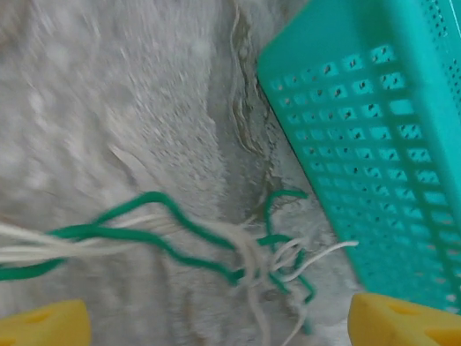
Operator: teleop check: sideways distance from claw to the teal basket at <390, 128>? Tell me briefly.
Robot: 68 mm to the right.
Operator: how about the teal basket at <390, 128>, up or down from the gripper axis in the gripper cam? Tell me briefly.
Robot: Up.
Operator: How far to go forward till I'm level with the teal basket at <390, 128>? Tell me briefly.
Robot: It's 61 mm.
